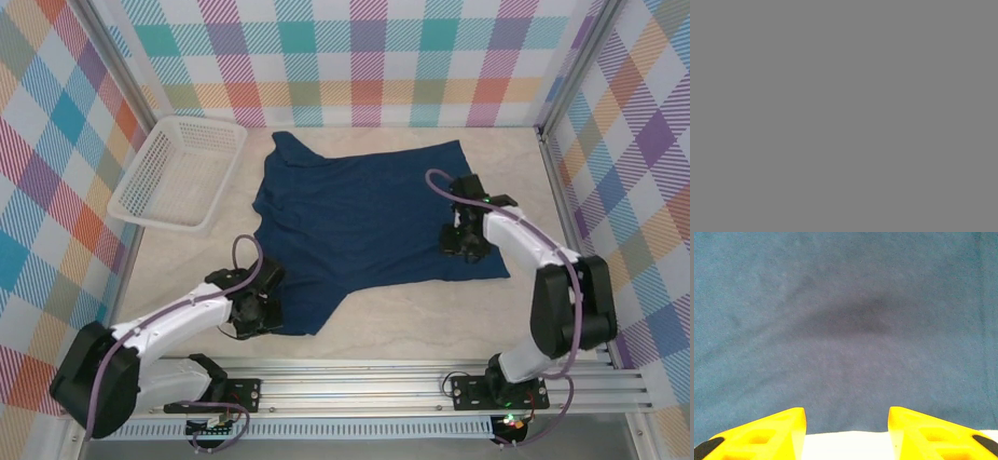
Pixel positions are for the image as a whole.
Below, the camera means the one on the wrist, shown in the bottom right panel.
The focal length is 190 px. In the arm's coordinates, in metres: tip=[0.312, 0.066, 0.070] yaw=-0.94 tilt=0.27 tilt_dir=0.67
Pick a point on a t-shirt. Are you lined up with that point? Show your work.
T-shirt: at (846, 327)
Going straight down, the gripper lands at: (847, 375)
Error right in the picture ≈ 0.000 m
Error up in the picture ≈ 0.039 m
Picture right, in the arm's axes = (cos(yaw), sin(yaw)) = (cos(-0.94), sin(-0.94)) = (0.590, -0.808)
Picture up, in the arm's axes = (-sin(yaw), cos(yaw)) = (0.808, 0.590)
Move = error right * picture right + error up * picture up = 0.000 * (0.590, -0.808) + 0.039 * (0.808, 0.590) = (0.032, 0.023) m
New position = tip + move = (0.312, 0.066) + (0.032, 0.023) = (0.344, 0.089) m
Length of the move = sqrt(0.032^2 + 0.023^2) = 0.039 m
Lined up (within 0.02 m)? 0.039 >= 0.02, so no
